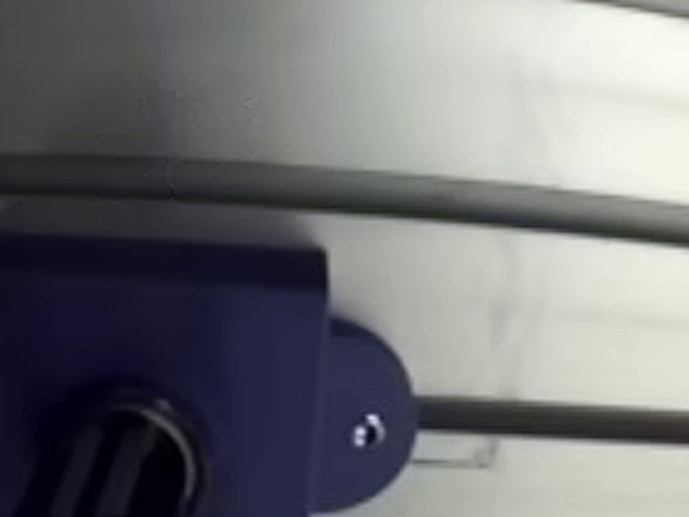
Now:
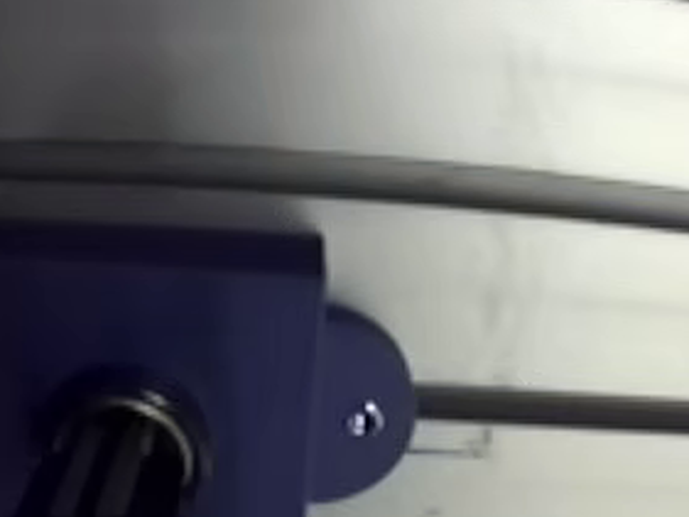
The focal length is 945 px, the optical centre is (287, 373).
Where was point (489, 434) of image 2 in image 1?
[494, 445]
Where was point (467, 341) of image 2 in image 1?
[471, 354]
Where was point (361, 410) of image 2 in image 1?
[363, 421]
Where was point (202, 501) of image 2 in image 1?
[203, 509]
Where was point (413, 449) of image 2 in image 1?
[416, 459]
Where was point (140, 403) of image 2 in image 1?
[144, 408]
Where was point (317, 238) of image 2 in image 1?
[321, 253]
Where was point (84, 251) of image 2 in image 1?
[93, 266]
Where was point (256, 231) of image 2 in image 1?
[262, 246]
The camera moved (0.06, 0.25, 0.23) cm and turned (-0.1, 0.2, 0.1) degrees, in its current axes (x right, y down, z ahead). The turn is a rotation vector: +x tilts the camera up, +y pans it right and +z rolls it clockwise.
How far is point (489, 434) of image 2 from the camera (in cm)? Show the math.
Same point in image 1: (494, 445)
Lens distortion: small
With the camera's turn undone = (494, 445) rotated by (0.1, -0.2, -0.1) degrees = (491, 443)
Disparity in y = 443 - 434 = 9 px, too small to triangulate
Depth by eye ≈ 21.4 cm
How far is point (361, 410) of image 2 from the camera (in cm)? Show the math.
Same point in image 1: (363, 421)
Lens distortion: small
With the camera's turn undone = (363, 421) rotated by (0.1, -0.2, -0.1) degrees = (360, 419)
Disparity in y = 419 - 410 = 9 px, too small to triangulate
Depth by eye ≈ 20.3 cm
